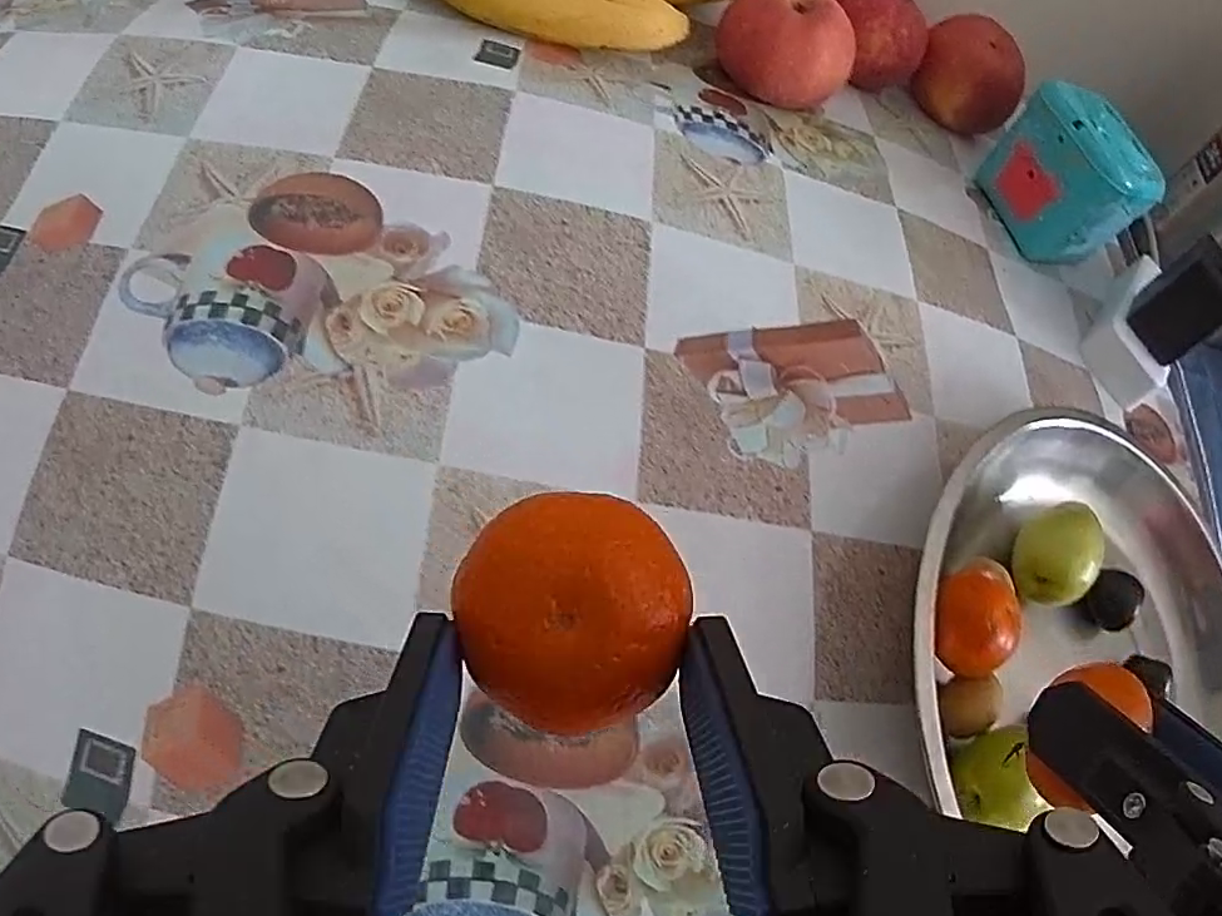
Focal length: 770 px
The width across the orange at column 572, row 598 works out to 1.4 inches.
Relative to the camera, the orange at column 572, row 598 sits at a depth of 4.3 inches.
